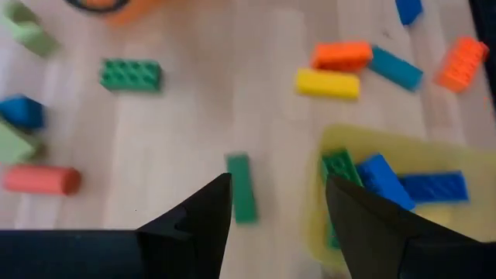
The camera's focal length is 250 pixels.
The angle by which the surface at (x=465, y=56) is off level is 6°.
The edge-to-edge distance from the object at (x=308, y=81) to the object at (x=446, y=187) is 0.100 m.
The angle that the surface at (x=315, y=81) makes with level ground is 7°.
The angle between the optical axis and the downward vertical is 14°.
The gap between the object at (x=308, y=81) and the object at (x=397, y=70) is 0.031 m.
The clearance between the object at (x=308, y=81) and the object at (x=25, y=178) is 0.265 m.
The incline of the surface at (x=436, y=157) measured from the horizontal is 3°.
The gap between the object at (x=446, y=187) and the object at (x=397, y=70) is 0.104 m.
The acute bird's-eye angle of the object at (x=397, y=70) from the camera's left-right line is 33°.
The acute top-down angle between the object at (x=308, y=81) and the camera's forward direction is 87°.
